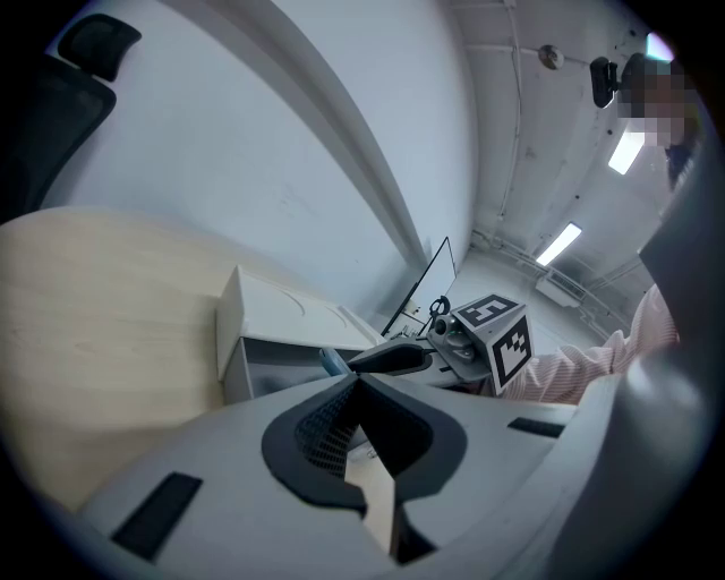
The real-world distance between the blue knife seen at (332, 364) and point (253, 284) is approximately 16.6 centimetres.
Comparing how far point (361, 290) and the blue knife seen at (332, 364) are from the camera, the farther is point (361, 290).
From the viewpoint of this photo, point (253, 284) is 21.9 centimetres away.
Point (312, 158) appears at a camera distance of 63.5 centimetres.
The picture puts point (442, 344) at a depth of 17.8 centimetres.
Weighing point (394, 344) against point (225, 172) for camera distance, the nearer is point (394, 344).
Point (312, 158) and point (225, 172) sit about 36.6 centimetres from each other.
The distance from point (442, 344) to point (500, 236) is 402.9 centimetres.
